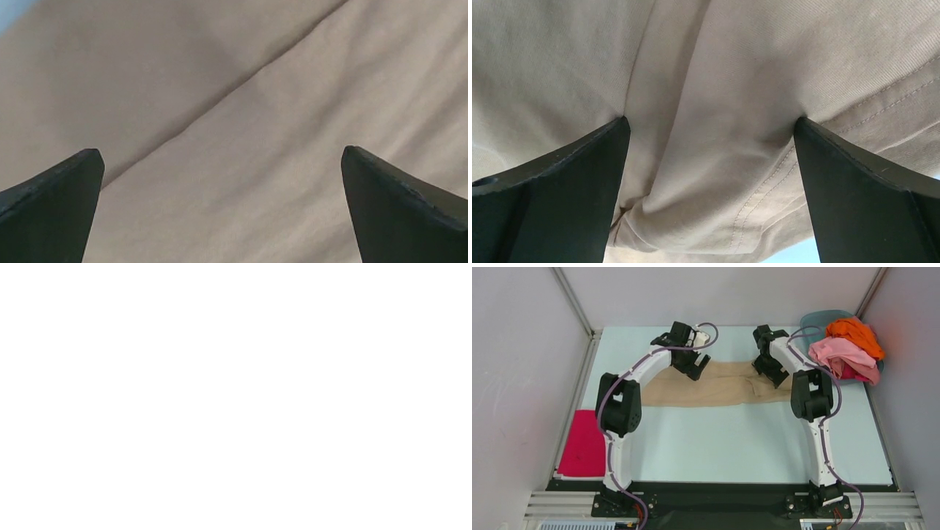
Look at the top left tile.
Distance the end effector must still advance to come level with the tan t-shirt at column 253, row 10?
7.8 cm.
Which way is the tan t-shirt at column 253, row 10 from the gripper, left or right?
Right.
